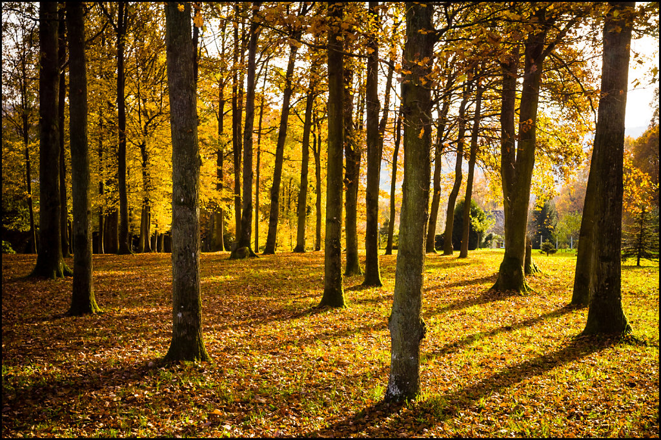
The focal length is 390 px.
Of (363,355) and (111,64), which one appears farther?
(111,64)

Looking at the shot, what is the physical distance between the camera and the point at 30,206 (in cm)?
2381

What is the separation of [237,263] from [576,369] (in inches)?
499

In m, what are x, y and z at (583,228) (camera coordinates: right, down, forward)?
(6.40, 0.21, 9.82)

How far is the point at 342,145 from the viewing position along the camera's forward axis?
978cm

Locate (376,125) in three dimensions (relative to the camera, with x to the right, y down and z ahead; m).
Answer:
(1.47, -3.04, 12.53)

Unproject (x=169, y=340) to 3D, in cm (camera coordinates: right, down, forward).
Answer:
(-295, 220, 712)

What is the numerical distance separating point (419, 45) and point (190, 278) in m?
4.60

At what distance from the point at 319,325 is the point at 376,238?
462 cm

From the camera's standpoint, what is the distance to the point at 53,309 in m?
8.42

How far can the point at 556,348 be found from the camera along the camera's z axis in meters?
7.34

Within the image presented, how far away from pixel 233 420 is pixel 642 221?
19.5 meters

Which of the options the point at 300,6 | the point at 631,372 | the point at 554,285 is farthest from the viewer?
the point at 554,285

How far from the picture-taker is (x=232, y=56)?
17.0 m

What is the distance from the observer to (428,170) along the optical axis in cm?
487

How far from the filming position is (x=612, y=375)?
19.7 ft

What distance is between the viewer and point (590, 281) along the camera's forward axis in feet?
25.4

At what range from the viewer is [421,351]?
716cm

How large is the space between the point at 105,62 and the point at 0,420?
61.1 feet

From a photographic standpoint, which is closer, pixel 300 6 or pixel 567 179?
pixel 300 6

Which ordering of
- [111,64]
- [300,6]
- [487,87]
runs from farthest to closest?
[111,64] → [300,6] → [487,87]

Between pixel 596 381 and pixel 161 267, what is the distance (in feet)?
43.7

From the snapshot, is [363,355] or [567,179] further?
[567,179]
